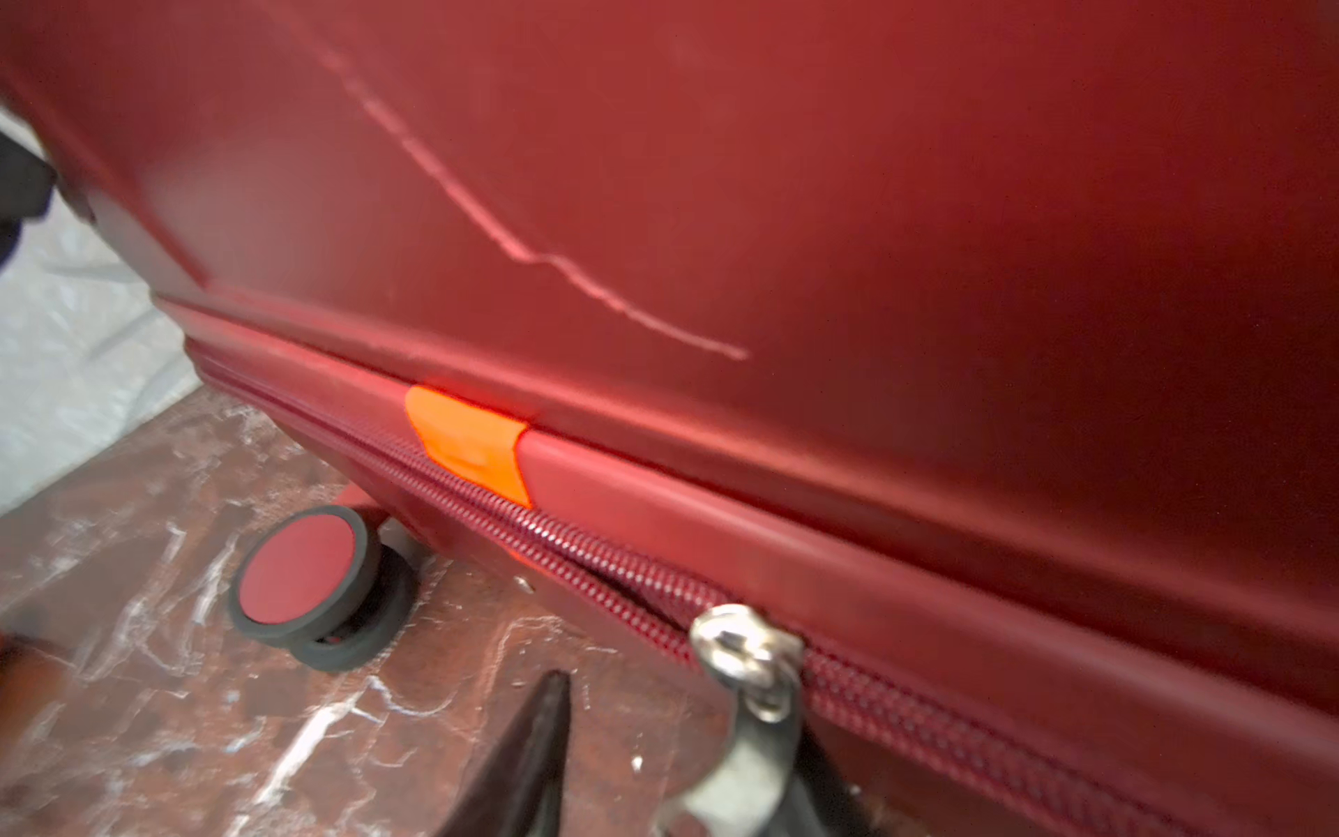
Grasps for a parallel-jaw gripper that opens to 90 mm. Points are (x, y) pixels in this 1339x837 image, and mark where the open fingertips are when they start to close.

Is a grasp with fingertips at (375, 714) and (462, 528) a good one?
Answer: No

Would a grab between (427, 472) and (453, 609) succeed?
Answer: No

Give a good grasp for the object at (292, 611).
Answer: [[261, 685], [405, 526]]

